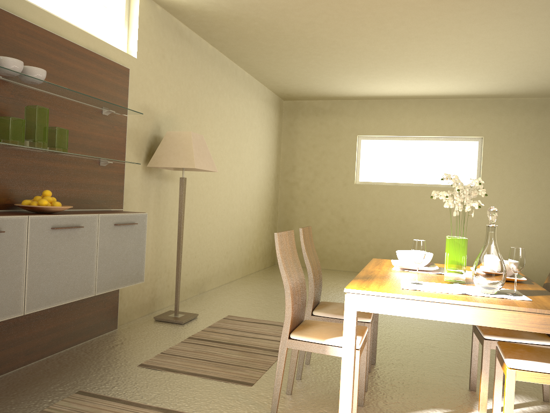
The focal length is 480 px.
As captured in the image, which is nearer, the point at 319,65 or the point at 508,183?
the point at 319,65

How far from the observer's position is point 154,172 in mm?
4659

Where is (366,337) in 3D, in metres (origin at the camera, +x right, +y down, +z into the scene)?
(0.53, 0.76, 2.76)

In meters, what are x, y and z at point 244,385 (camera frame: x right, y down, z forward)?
(-0.20, 1.14, 3.05)

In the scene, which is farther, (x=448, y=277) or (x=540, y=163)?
(x=540, y=163)

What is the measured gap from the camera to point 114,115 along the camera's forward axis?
3945mm

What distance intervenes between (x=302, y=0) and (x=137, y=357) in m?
3.30

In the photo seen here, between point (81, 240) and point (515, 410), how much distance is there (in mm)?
2923

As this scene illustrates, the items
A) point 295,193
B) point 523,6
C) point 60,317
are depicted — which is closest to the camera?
point 60,317

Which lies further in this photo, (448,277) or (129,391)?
(129,391)

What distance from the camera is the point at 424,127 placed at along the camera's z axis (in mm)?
7959

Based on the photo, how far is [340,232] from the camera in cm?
837

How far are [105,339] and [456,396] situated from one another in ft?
8.72

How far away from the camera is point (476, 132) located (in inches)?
304

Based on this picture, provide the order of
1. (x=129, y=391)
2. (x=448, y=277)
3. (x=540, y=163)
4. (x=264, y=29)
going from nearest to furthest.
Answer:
(x=448, y=277)
(x=129, y=391)
(x=264, y=29)
(x=540, y=163)

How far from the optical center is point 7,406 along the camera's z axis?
2.60m

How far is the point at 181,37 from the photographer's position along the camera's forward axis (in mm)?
5002

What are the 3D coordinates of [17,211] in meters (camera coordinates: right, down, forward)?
(-1.65, 0.03, 3.05)

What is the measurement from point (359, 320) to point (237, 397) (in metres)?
0.90

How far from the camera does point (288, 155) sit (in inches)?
341

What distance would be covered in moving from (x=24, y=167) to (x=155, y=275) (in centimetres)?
198

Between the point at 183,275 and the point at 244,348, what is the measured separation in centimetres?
179

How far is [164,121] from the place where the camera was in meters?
4.77
